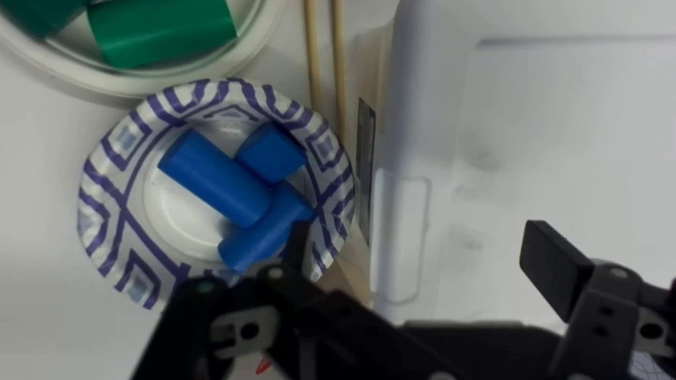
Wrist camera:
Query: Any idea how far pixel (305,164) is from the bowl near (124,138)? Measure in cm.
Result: Roughly 10.2cm in a straight line.
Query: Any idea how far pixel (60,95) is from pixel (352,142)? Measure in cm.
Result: Roughly 16.3cm in a straight line.
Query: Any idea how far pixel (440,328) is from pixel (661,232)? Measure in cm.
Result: Roughly 20.8cm in a straight line.
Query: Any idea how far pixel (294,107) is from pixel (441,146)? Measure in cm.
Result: Roughly 8.8cm in a straight line.
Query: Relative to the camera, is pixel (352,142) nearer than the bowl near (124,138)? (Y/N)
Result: N.
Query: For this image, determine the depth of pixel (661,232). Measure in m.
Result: Pixel (661,232) sits about 0.225m away.
